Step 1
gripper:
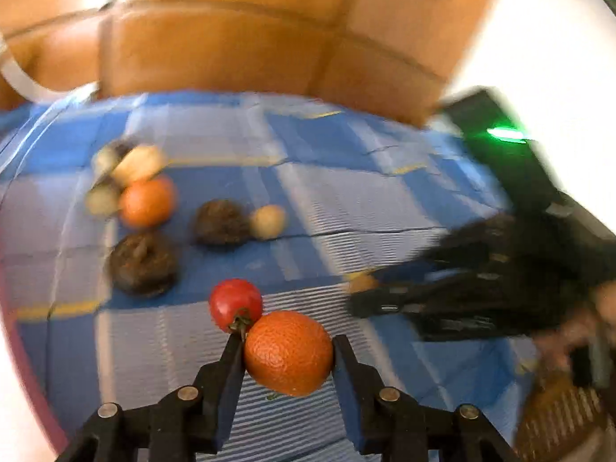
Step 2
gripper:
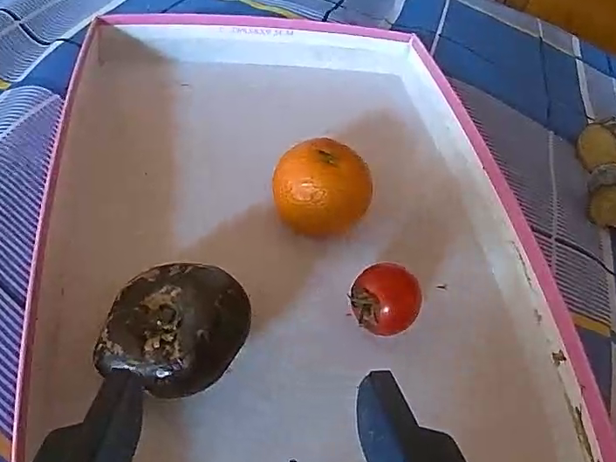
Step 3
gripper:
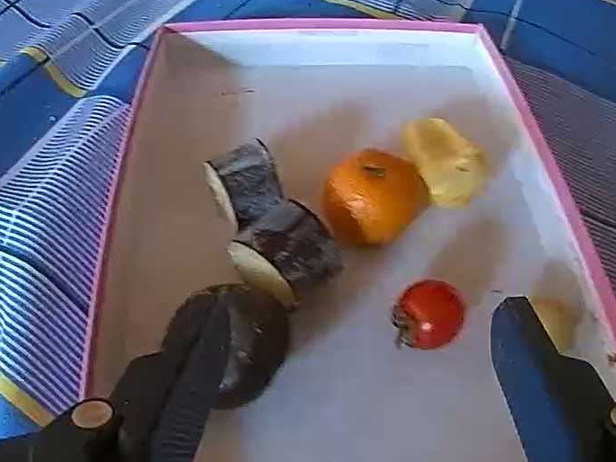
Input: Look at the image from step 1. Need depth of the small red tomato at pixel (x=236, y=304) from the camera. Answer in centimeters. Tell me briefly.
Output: Roughly 12.6cm from the viewpoint.
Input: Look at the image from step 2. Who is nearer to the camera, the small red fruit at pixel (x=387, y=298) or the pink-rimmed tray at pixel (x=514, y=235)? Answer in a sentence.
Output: That's the small red fruit.
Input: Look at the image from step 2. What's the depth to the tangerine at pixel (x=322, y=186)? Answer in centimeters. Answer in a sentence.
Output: I'd estimate 19.9cm.
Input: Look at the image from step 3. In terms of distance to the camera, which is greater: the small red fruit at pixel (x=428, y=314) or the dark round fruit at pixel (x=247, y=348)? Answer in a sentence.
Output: The small red fruit, it's more distant.
